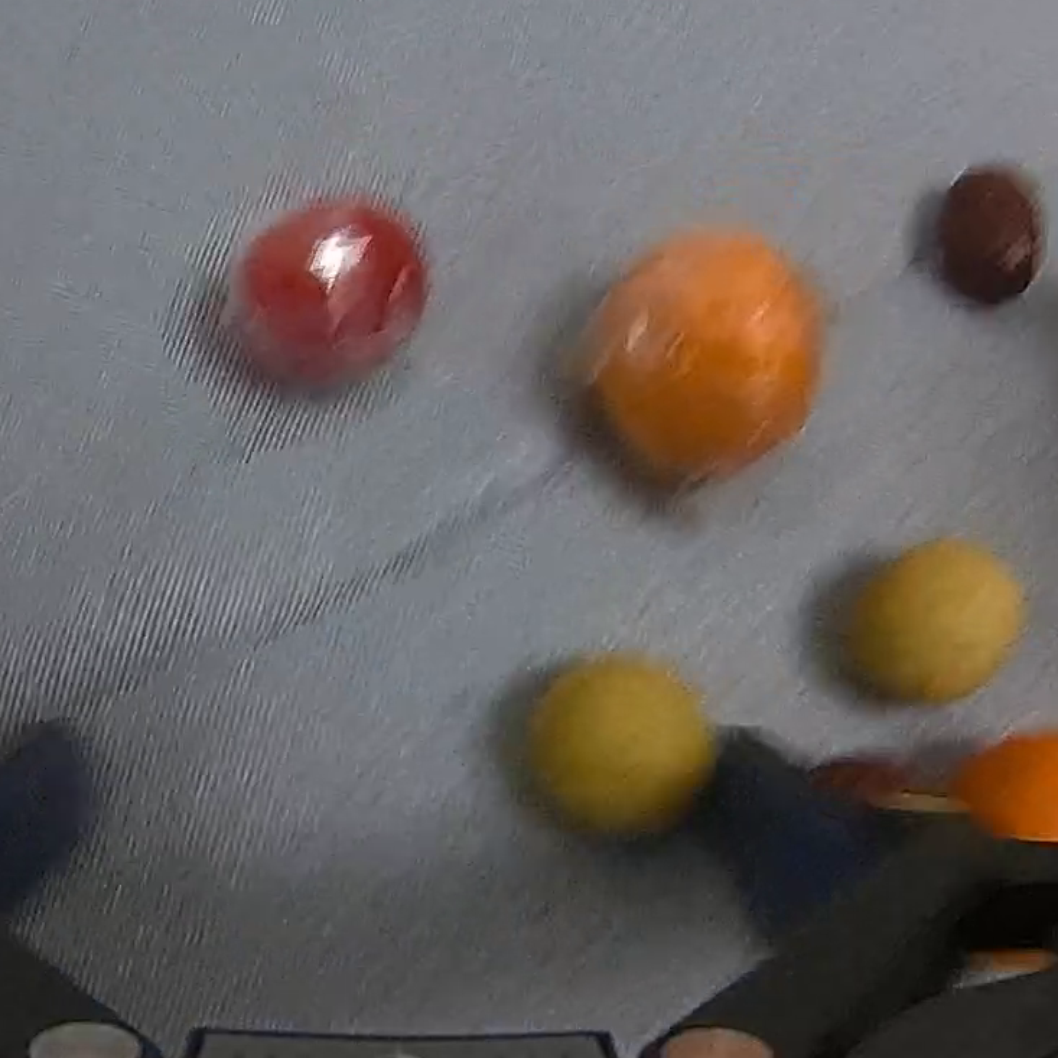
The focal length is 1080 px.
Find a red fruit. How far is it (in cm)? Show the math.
Location: (331, 287)
Edge pixels: (231, 293), (426, 293)
Apparent size = 426 - 231 = 195 px
True size: about 3.1 cm
Depth = focal length * true size / apparent size = 1080 * 3.1 / 195 = 17.2 cm
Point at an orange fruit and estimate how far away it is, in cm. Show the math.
Location: (707, 341)
Edge pixels: (606, 420), (808, 285)
Apparent size = sqrt((808 - 606)^2 + (420 - 285)^2) = 243 px
True size: about 3.7 cm
Depth = focal length * true size / apparent size = 1080 * 3.7 / 243 = 16.4 cm
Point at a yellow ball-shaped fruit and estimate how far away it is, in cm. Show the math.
Location: (619, 738)
Edge pixels: (556, 810), (684, 682)
Apparent size = sqrt((684 - 556)^2 + (810 - 682)^2) = 181 px
True size: about 2.5 cm
Depth = focal length * true size / apparent size = 1080 * 2.5 / 181 = 14.9 cm
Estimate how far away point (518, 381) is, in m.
0.175
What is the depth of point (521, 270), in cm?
18.5
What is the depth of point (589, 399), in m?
0.174
